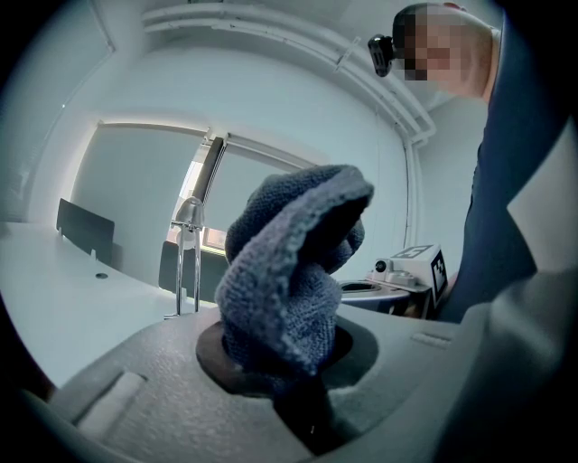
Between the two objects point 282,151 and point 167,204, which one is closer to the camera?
point 167,204

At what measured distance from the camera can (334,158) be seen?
0.944 m

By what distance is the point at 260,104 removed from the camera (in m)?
0.764

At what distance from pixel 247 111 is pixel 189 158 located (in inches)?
19.61

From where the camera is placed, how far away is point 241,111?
0.721 meters

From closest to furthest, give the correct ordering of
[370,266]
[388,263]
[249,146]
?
[388,263] → [249,146] → [370,266]

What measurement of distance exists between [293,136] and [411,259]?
0.994m

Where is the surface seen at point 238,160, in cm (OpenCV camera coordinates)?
(-34.7, -48.8, 87.3)

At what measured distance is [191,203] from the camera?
0.773 ft

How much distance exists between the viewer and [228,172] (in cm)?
85.4

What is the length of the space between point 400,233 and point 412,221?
0.889 ft

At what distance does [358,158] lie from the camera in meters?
1.027

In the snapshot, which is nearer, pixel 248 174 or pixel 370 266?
pixel 248 174

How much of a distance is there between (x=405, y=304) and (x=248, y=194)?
93.1 cm

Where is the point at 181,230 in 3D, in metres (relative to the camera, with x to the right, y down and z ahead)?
(-0.189, 0.001, 0.207)

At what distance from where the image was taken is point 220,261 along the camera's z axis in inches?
22.73

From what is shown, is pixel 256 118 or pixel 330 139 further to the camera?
pixel 330 139

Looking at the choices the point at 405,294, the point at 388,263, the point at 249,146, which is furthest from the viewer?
the point at 249,146

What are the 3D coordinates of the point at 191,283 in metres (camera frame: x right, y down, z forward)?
(-0.446, 0.249, 0.527)

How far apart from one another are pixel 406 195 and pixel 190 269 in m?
2.055

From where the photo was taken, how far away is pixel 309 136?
2.885 ft

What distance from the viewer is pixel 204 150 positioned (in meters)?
0.838

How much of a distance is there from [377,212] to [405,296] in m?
1.196
